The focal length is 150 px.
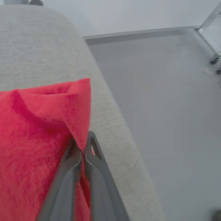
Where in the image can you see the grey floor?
(159,92)

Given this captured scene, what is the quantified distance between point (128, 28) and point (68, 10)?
0.305m

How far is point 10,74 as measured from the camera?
193mm

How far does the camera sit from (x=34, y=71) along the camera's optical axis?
20.7 cm

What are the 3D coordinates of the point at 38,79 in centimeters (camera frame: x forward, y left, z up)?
(20.2, 10.4, 4.5)

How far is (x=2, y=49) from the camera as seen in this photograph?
8.24 inches

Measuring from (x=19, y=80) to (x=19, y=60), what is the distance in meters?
0.039

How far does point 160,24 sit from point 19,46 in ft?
2.423

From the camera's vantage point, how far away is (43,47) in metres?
0.236

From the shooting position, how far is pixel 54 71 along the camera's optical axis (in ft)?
0.712

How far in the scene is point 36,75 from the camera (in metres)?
0.204

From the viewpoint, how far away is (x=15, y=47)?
21.8cm

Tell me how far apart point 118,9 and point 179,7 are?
329mm

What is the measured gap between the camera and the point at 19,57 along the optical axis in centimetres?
21.1

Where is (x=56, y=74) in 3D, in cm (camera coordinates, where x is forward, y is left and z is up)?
(21.6, 8.0, 5.4)
